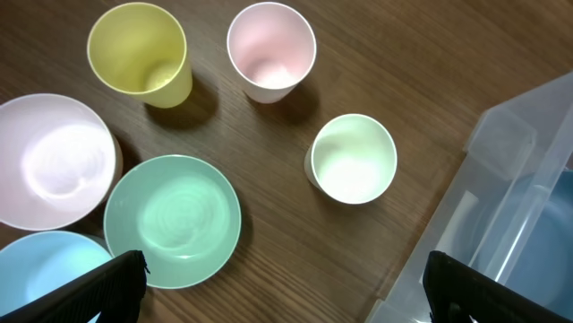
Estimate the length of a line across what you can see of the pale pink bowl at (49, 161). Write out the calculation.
Physical span ~ 11.9 cm
Opposite edges: (61, 95), (61, 227)
Span in the image = 227 - 95 = 132 px
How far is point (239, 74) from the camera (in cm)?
24.3
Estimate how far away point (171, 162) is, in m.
0.277
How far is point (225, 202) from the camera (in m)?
0.309
